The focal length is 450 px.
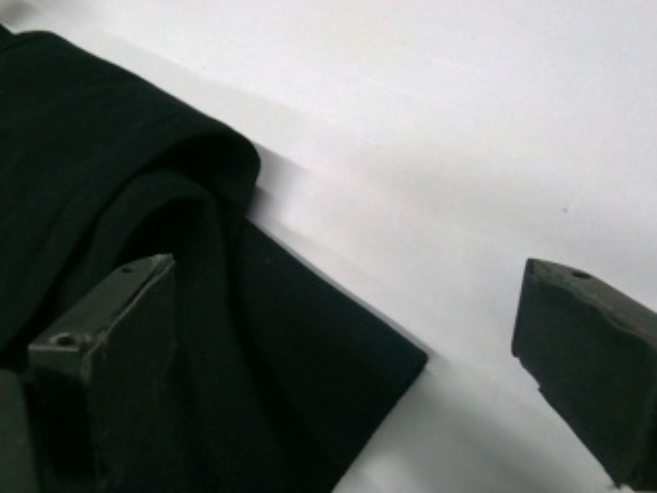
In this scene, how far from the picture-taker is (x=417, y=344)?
0.136 meters

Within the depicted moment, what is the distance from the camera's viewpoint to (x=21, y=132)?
0.633 ft

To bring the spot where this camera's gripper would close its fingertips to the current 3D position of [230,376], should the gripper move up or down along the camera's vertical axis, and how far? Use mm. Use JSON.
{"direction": "down", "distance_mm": 34}

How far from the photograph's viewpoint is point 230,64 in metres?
0.227

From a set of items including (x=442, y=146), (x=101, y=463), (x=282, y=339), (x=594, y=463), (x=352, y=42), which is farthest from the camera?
(x=352, y=42)

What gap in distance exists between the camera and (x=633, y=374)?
6.6 centimetres

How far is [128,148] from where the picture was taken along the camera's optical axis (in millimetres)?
162

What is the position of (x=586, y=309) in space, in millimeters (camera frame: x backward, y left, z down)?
(-76, -42, 10)

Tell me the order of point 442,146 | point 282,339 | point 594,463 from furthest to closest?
point 442,146, point 282,339, point 594,463

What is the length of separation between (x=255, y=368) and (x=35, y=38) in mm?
231

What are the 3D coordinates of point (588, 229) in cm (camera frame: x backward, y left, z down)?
(-14.1, -7.9, -0.5)

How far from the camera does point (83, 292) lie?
0.150m

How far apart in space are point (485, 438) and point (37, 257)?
6.43 inches

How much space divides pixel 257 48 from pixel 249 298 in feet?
0.467

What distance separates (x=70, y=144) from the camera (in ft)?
0.582

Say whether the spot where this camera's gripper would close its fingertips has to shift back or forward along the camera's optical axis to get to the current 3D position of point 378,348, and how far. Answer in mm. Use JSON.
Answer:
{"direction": "forward", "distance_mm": 22}

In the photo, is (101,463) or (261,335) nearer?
(101,463)

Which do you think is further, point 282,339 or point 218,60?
point 218,60

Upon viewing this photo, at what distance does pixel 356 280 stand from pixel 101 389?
0.100 metres

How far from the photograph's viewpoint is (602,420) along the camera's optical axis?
2.87 inches

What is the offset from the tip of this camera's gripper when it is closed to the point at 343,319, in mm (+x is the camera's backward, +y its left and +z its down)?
(-28, -3, 16)

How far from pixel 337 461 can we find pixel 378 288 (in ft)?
0.176

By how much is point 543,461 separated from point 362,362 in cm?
5.1

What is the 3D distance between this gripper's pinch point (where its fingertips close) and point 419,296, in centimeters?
4.2

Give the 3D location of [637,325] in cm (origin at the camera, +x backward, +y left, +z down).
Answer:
(-6.7, -4.5, 1.2)

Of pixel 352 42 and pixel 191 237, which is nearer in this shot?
pixel 191 237

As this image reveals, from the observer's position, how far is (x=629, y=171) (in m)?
0.147
